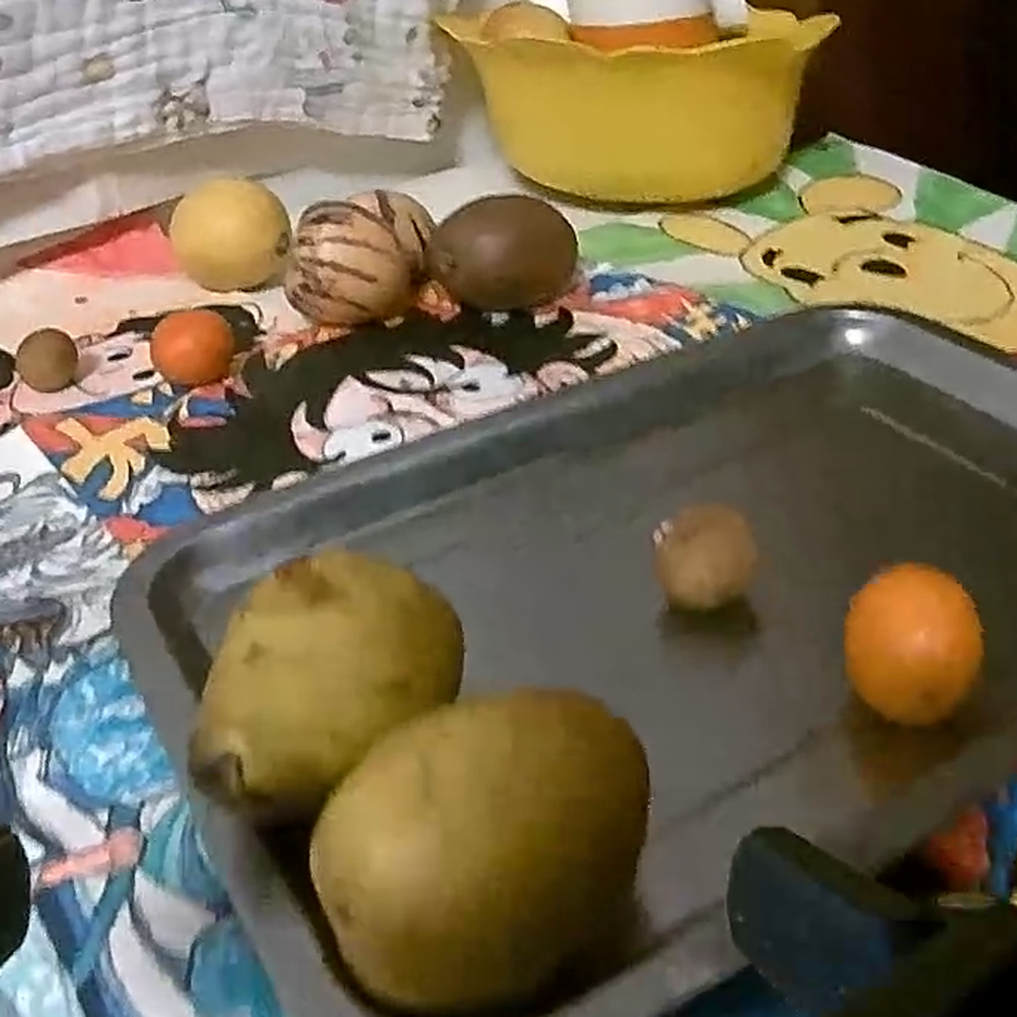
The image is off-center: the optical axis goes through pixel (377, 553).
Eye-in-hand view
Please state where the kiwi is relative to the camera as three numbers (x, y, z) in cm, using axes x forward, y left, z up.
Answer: [44.2, -5.0, 13.1]
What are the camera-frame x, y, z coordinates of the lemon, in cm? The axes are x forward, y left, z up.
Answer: [49.1, 7.0, 15.6]
